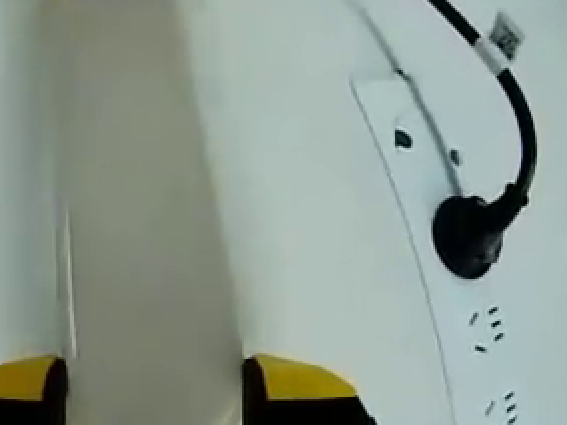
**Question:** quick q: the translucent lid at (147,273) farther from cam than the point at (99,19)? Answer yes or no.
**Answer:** no

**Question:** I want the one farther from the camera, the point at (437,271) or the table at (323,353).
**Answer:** the point at (437,271)

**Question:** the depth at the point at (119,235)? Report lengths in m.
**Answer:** 0.127 m

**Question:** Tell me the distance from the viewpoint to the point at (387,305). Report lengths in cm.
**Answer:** 16.0 cm

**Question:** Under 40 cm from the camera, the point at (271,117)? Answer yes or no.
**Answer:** yes

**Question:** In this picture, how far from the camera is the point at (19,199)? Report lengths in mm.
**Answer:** 125 mm

